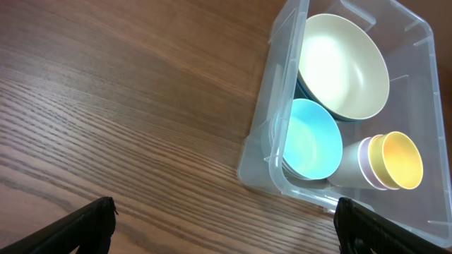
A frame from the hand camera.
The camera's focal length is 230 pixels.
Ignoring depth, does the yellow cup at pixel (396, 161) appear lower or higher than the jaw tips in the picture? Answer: higher
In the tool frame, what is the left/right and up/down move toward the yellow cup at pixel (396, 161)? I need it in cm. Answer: 23.4 to the right and 10.6 down
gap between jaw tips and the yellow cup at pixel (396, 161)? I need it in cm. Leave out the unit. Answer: 31.8
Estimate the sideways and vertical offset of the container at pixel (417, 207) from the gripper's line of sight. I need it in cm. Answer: 27.4 to the right and 17.4 down
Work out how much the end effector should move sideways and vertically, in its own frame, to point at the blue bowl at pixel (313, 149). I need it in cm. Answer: 14.1 to the right and 12.2 down
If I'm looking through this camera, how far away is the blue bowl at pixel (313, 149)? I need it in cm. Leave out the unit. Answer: 37.0
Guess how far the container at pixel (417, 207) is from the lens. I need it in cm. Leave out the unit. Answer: 32.5
